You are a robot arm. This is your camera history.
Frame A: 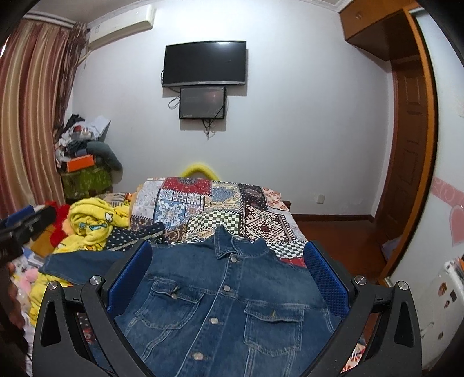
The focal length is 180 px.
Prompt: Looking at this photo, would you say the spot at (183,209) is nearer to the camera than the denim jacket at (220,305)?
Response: No.

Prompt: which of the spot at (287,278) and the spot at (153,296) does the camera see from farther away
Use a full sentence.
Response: Seen from the camera, of the spot at (287,278) and the spot at (153,296) the further one is the spot at (287,278).

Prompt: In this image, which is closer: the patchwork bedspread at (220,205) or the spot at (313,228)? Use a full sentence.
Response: In the depth comparison of the patchwork bedspread at (220,205) and the spot at (313,228), the closer one is the patchwork bedspread at (220,205).

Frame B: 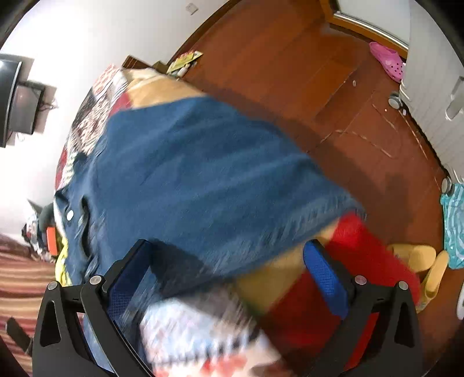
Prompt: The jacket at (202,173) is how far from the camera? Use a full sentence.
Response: Along the camera's viewing axis, the jacket at (202,173) is 12.6 centimetres out.

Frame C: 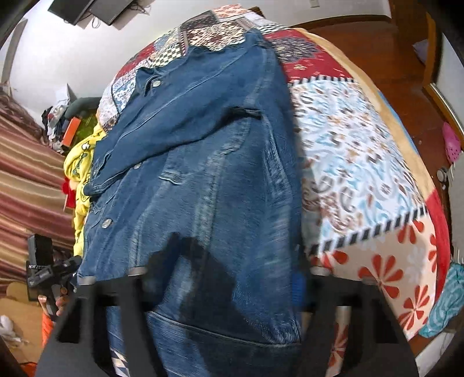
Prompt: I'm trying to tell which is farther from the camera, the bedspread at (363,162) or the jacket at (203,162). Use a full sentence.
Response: Checking the bedspread at (363,162) against the jacket at (203,162), the farther from the camera turns out to be the jacket.

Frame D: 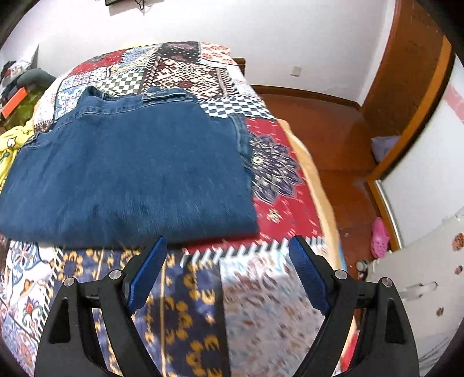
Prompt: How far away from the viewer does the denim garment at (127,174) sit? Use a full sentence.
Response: The denim garment at (127,174) has a depth from the camera of 16.5 centimetres.

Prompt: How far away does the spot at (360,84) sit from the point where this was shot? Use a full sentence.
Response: The z-distance from the camera to the spot at (360,84) is 119.0 centimetres.

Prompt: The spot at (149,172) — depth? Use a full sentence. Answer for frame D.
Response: The spot at (149,172) appears at a camera distance of 16.6 centimetres.

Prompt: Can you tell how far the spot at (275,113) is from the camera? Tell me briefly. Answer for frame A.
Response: The spot at (275,113) is at a depth of 141.2 centimetres.

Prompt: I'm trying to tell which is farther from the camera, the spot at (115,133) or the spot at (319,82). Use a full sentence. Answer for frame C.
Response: Out of the spot at (115,133) and the spot at (319,82), the one further from the camera is the spot at (115,133).

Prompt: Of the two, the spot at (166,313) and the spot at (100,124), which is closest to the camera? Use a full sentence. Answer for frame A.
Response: Comparing the spot at (166,313) with the spot at (100,124), the nearer to the camera is the spot at (166,313).

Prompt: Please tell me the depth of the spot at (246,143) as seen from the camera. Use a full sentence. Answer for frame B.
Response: Along the camera's viewing axis, the spot at (246,143) is 13.9 centimetres out.

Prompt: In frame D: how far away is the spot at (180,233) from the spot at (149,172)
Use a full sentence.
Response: A straight line from the spot at (149,172) to the spot at (180,233) would be 7.0 centimetres long.

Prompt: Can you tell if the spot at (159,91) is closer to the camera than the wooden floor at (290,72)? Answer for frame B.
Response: Yes.

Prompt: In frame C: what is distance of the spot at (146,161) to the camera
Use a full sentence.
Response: From the look of it, the spot at (146,161) is 24.3 centimetres from the camera.

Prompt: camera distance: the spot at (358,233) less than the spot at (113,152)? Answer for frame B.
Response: Yes.

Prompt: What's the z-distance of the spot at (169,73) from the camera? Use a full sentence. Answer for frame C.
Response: The picture puts the spot at (169,73) at a depth of 30.4 centimetres.

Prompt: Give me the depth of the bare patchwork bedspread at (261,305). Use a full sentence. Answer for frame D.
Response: The distance from the camera to the bare patchwork bedspread at (261,305) comes out to 12.4 centimetres.

